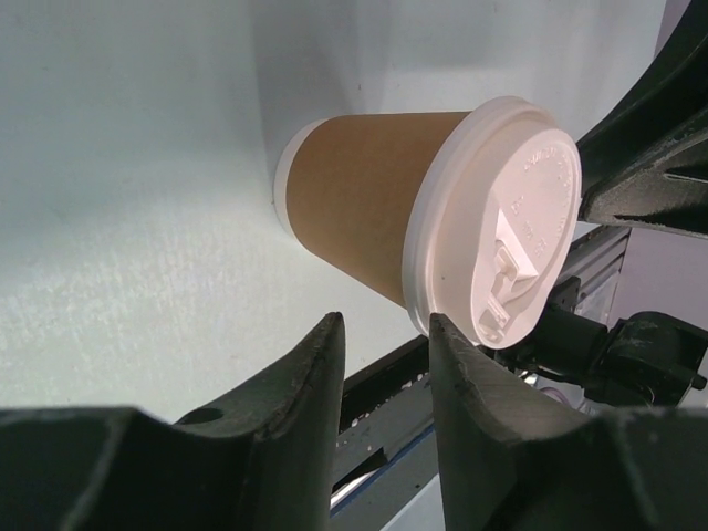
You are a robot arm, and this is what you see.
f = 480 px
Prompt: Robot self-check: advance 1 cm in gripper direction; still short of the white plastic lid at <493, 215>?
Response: yes

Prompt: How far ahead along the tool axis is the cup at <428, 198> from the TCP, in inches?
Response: around 0.8 in

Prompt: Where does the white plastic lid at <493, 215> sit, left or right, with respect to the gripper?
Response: right

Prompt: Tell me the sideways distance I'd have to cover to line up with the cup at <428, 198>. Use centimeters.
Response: right by 1.2 cm

